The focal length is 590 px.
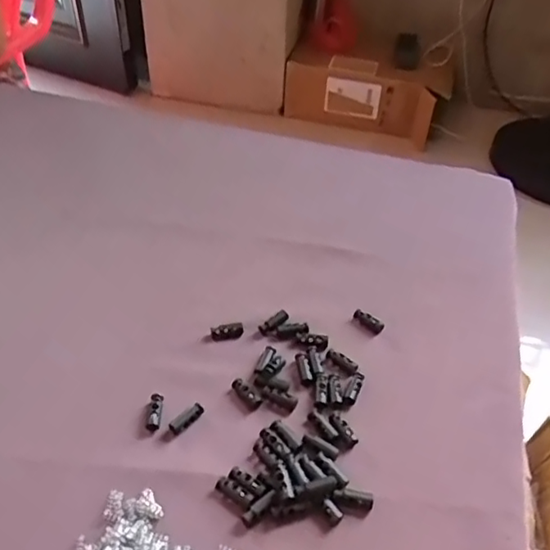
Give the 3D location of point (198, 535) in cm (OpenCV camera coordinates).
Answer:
(-4.3, 14.8, 33.1)

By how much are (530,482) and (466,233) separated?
1.198ft

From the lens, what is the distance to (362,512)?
345 mm

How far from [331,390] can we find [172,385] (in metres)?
0.11

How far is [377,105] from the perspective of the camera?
189.5 cm

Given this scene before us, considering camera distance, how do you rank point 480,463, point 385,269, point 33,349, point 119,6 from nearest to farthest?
point 480,463
point 33,349
point 385,269
point 119,6

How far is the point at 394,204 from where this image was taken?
71.6 centimetres

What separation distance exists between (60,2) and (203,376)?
203.1 centimetres

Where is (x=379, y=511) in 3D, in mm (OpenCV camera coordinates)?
(62, 141, 347)

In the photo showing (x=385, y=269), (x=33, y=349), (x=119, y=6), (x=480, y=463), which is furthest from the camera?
(x=119, y=6)

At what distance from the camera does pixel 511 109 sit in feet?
6.88

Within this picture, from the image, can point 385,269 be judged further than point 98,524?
Yes

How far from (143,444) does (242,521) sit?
0.272 ft

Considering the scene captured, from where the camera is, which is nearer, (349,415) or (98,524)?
(98,524)

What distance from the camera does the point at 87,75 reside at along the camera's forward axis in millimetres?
2109

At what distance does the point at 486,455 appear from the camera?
37.0 centimetres

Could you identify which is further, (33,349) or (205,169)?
(205,169)

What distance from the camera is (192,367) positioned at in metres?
0.42

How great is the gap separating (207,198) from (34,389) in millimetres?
232

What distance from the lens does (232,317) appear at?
469 millimetres

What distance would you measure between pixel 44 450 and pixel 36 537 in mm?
56

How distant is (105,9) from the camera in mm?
1881

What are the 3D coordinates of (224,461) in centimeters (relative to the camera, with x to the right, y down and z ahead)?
(-3.1, 11.6, 36.5)
